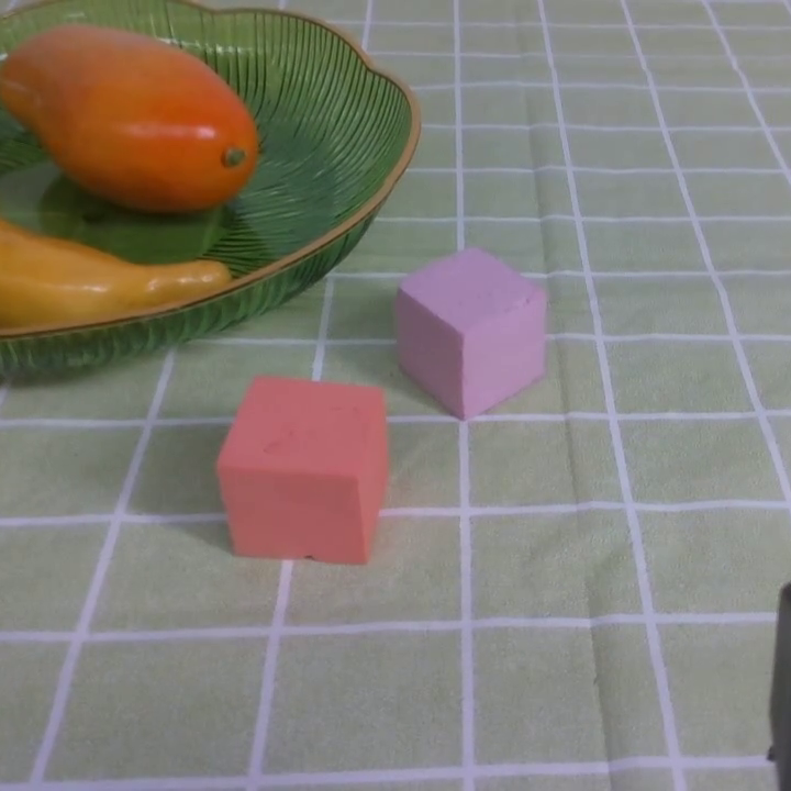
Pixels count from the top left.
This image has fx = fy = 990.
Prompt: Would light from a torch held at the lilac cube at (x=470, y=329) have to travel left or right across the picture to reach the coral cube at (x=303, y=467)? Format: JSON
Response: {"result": "left"}

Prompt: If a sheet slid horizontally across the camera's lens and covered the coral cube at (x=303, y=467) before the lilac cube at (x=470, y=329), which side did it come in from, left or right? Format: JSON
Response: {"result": "left"}

